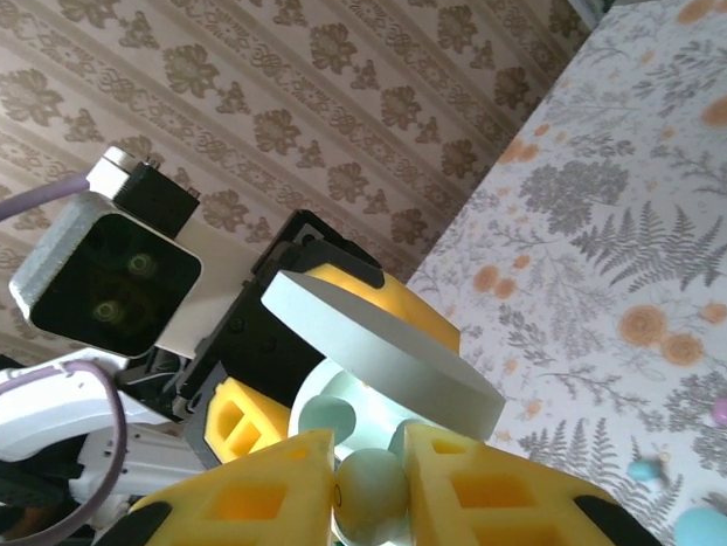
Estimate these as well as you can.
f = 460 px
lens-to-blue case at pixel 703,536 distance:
29.7 cm
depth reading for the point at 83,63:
56.4 cm
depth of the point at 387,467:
8.6 cm
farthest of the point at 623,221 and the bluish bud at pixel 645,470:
the point at 623,221
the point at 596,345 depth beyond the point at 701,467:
10.9 cm
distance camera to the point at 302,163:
69.7 cm
